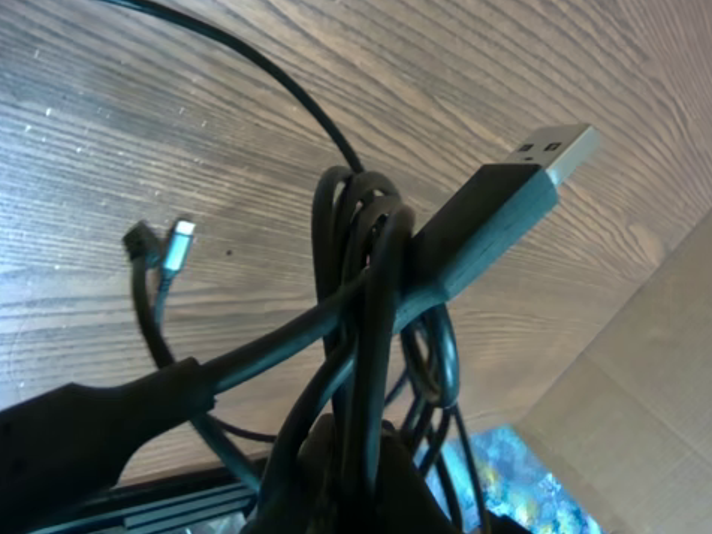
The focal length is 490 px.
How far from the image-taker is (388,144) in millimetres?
310

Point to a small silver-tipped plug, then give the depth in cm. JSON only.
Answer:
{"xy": [183, 240], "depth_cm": 27.1}

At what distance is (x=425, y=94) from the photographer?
30.1 cm

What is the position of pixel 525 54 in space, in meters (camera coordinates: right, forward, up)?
(0.115, 0.326, 0.144)

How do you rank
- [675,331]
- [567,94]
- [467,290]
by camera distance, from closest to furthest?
[567,94] → [467,290] → [675,331]

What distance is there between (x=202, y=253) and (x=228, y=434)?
0.666 ft

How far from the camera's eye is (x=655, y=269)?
81.2 cm

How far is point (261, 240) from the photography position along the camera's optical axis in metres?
0.302

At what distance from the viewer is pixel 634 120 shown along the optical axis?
0.462m

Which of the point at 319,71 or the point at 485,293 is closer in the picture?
the point at 319,71

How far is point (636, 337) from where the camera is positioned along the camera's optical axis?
828mm

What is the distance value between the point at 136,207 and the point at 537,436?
2.974ft

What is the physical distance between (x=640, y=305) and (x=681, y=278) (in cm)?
7.6

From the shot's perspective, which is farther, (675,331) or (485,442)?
(485,442)

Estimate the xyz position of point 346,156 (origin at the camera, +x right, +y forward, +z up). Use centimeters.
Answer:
(-0.6, 29.5, 6.7)

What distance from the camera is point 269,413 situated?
1.418ft

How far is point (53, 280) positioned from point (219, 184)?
3.76 inches

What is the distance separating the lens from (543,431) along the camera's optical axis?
3.041 feet
